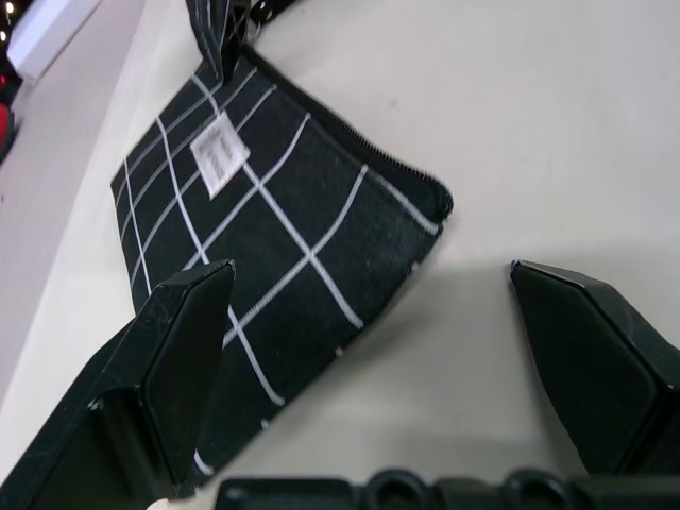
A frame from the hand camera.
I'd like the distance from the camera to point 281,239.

That's 14.0 cm.

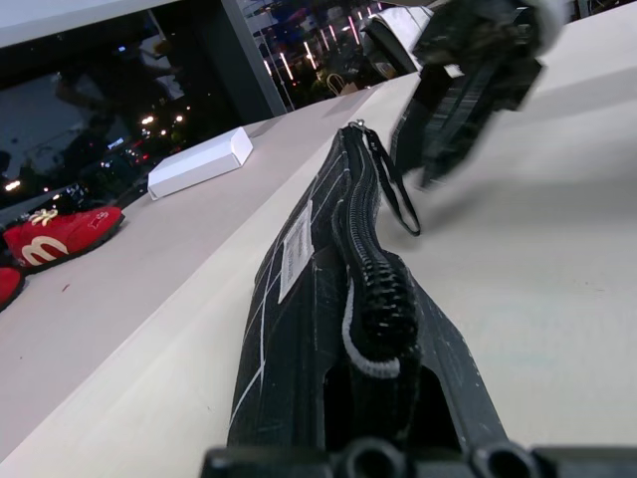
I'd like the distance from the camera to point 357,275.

That's 6.9 cm.

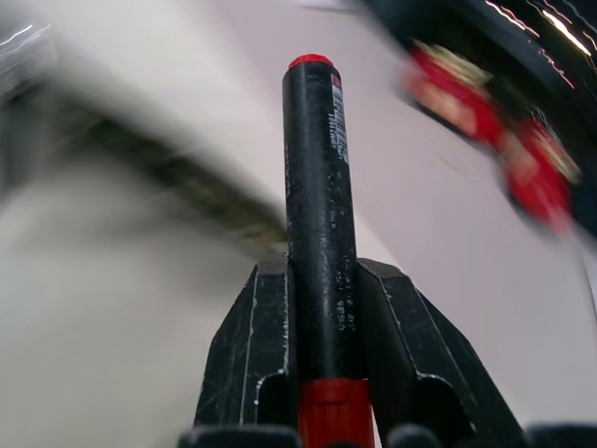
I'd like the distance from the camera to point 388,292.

That's 7.5 cm.

